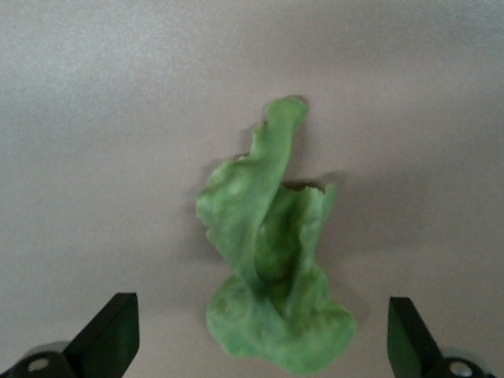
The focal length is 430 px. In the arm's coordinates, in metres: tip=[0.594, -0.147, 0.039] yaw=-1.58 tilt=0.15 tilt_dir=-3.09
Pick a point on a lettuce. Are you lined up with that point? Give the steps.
Lettuce: pixel (271, 251)
Spot straight below the gripper: (266, 289)
Gap right in the image ≈ 0.003 m
Gap up in the image ≈ 0.015 m
Image right, in the arm's axes = (cos(yaw), sin(yaw)) = (cos(-1.58), sin(-1.58)) = (-0.009, -1.000)
Image up, in the arm's axes = (-sin(yaw), cos(yaw)) = (1.000, -0.009)
Move = gap right * image right + gap up * image up = 0.003 * (-0.009, -1.000) + 0.015 * (1.000, -0.009) = (0.015, -0.003) m
Goal = tip + move = (0.594, -0.147) + (0.015, -0.003) = (0.609, -0.150) m
Distance to move = sqrt(0.015^2 + (-0.003)^2) = 0.015 m
Lined up (within 0.02 m)? 0.015 < 0.02, so yes
